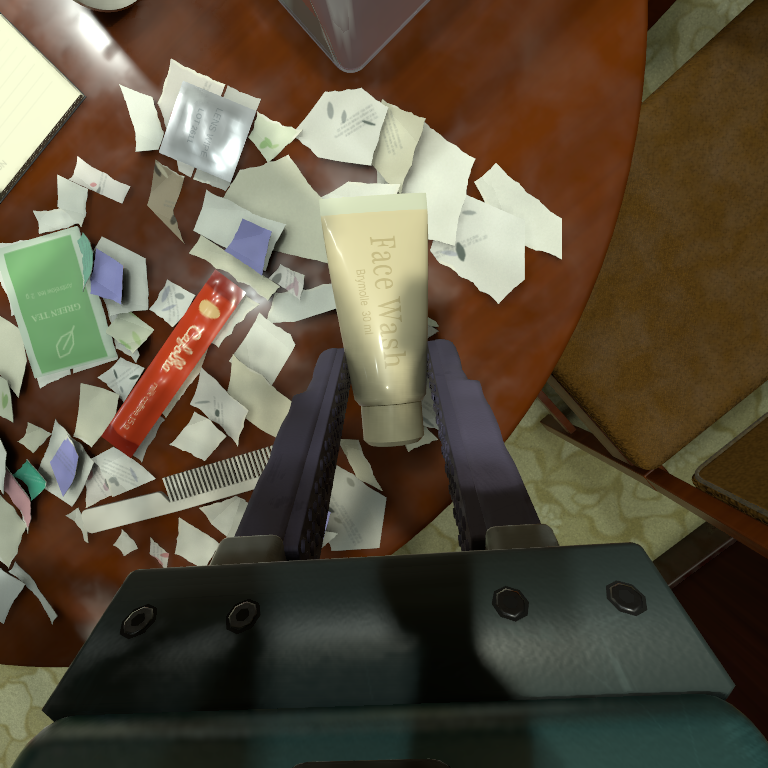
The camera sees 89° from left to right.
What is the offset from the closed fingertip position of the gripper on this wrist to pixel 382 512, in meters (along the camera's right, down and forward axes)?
(-0.003, 0.102, 0.116)

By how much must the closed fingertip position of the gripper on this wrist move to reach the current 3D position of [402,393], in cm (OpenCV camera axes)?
(0.5, 1.3, -1.9)

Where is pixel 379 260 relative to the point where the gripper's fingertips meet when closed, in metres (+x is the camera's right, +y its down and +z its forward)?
(-0.003, -0.039, -0.014)

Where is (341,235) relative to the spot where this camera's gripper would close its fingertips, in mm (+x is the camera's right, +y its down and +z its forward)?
(-19, -50, -10)

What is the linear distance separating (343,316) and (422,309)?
0.032 m

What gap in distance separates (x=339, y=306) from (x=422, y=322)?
34mm

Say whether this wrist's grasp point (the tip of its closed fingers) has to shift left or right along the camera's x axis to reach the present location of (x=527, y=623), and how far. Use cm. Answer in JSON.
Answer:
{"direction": "right", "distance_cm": 1.7}

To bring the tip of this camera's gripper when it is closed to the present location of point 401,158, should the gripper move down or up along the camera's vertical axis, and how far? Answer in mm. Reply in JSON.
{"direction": "up", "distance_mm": 139}

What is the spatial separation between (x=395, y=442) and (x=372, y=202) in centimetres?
9.8

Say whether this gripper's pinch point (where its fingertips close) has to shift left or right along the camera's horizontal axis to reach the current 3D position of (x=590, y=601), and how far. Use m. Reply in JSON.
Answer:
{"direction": "right", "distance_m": 0.026}

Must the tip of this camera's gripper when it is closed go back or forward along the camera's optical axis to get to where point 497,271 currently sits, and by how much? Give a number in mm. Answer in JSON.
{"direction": "forward", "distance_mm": 97}

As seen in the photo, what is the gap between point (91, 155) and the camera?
0.901 ft

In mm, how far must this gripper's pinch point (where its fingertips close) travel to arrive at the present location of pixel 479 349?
125

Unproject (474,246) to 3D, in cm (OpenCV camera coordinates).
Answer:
(6.1, -9.3, 26.6)

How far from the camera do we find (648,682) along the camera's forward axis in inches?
1.72

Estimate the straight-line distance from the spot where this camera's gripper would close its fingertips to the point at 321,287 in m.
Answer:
0.126

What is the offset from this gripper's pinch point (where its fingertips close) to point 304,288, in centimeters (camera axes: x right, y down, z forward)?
(-5.7, -5.8, 10.8)

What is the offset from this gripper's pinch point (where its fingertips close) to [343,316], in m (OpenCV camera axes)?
(-0.018, -0.017, -0.012)

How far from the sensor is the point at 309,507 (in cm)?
8.8

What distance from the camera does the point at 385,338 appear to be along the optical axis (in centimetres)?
14.9
